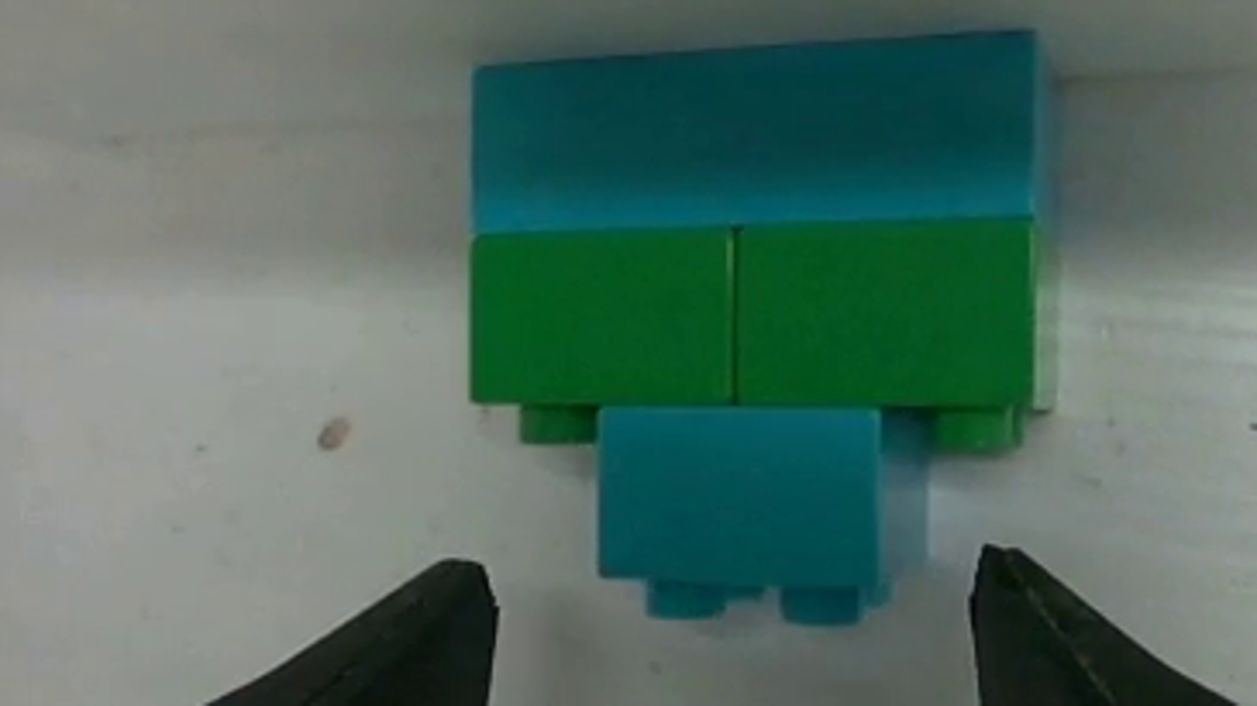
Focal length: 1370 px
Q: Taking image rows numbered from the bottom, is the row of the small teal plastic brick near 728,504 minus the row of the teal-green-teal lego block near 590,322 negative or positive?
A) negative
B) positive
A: A
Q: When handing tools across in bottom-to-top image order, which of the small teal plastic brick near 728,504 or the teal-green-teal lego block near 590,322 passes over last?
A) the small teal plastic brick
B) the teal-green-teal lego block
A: B
